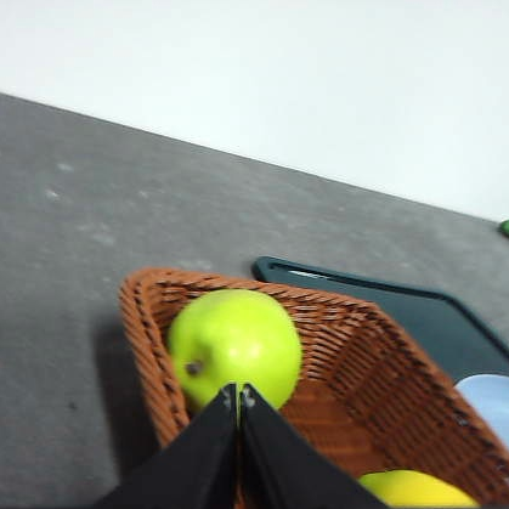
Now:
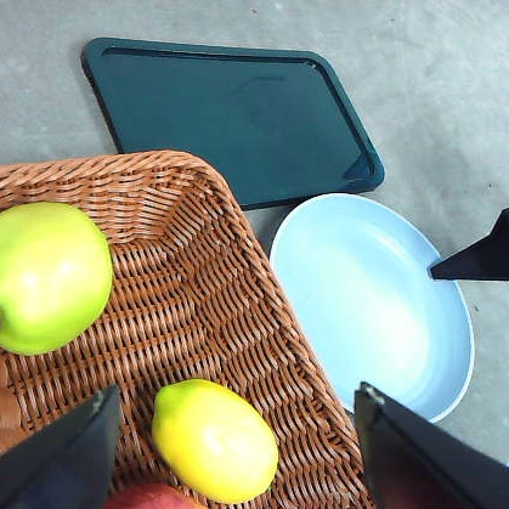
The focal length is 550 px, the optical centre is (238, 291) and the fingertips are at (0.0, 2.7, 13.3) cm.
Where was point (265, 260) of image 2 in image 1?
[453, 385]
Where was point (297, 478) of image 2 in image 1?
out of view
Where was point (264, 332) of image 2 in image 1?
[463, 456]
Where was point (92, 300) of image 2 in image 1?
[289, 368]
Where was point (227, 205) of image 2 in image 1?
[402, 338]
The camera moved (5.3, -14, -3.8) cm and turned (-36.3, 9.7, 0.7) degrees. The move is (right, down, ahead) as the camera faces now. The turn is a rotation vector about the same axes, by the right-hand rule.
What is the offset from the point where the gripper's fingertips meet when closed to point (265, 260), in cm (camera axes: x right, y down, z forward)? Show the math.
Match in image 1: (453, 385)
Lens distortion: small
With the camera's turn undone = (453, 385) rotated by (36.3, -9.7, -0.7) degrees = (363, 17)
Parallax in y = 17 - 260 = -243 px
Pixels from centre = 17 - 291 = -274 px
Depth = (focal length * move down - pixels from centre * move ahead) / parallax = (550 * (-14) - (-274) * (-3.8)) / (-243) = (-7700 - 1041.2) / (-243) = -8741.2 / (-243) = 36.0 cm
Right of the camera = (x - centre x) * depth / focal length = (265 - 238) * 36.0 / 550 = 1.8 cm
Down from the camera = (y - centre y) * depth / focal length = (260 - 291) * 36.0 / 550 = -2.0 cm
Offset = (right, down, depth) - fingertips = (1.8, -2.0, 36.0) - (0.0, 2.7, 13.3) = (1.8, -4.7, 22.7) cm
Between the fingers? no
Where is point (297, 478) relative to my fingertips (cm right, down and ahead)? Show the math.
Match in image 1: out of view, so can't triangulate
Depth ≈ 34.5 cm
Right of the camera = (x - centre x) * depth / focal length = (297 - 238) * 34.5 / 550 = 3.7 cm
Down from the camera = (y - centre y) * depth / focal length = (478 - 291) * 34.5 / 550 = 11.7 cm
Offset = (right, down, depth) - fingertips = (3.7, 11.7, 34.5) - (0.0, 2.7, 13.3) = (3.7, 9.0, 21.2) cm
Between the fingers? no
